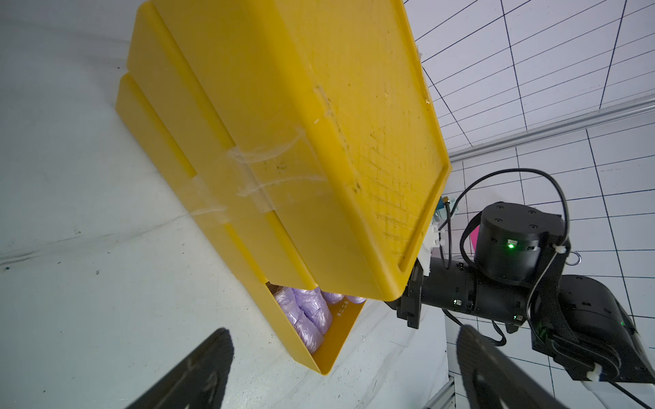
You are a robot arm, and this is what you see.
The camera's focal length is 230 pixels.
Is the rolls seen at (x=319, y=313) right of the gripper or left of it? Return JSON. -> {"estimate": "left"}
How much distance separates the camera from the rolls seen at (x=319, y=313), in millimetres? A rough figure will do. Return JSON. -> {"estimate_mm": 329}
